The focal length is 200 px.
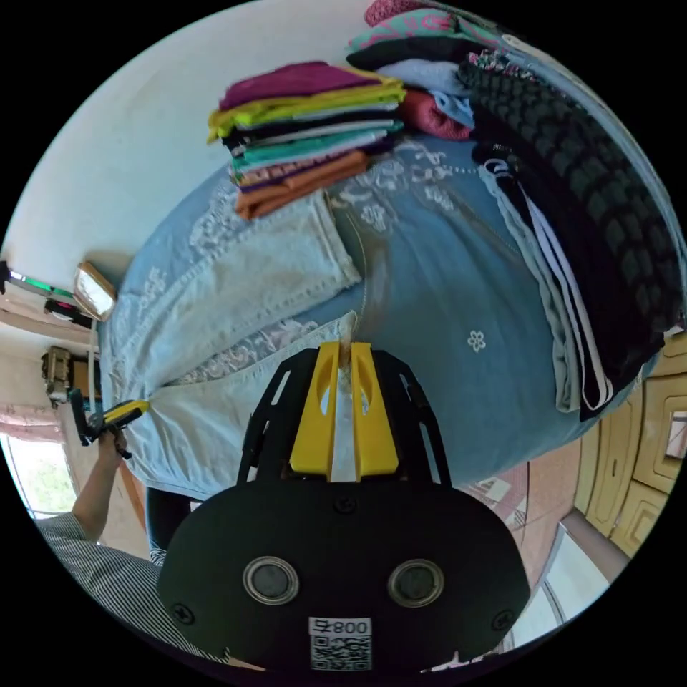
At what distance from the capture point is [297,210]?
44.6 centimetres

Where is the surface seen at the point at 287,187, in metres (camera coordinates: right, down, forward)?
(-0.159, -0.435, 0.429)

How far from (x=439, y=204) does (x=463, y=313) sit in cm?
25.8

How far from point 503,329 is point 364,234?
338 mm

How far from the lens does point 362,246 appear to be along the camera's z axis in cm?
39.2

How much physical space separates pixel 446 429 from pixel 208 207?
1109 millimetres

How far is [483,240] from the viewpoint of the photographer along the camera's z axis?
1.046ft

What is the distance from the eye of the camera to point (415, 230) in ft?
1.187

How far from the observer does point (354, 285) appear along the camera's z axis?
15.20 inches

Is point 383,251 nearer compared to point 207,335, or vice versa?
point 383,251

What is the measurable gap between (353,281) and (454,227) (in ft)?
0.801

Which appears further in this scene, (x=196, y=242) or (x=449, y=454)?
(x=196, y=242)

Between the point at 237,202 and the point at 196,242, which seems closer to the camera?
the point at 237,202

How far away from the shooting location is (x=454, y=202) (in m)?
0.342

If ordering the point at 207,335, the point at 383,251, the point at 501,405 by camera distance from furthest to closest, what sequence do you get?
the point at 207,335
the point at 383,251
the point at 501,405

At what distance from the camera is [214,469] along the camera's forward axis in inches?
16.54

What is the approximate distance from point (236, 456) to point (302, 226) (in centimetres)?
57.6

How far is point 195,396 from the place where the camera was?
470 mm

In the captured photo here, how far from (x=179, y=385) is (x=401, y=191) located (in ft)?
2.713

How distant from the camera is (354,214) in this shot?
40.8cm

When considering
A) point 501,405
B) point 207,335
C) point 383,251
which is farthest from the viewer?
point 207,335

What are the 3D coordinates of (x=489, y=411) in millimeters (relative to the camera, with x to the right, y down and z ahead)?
(248, 109, 285)

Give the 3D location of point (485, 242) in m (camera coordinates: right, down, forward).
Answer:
(0.285, -0.217, 0.317)
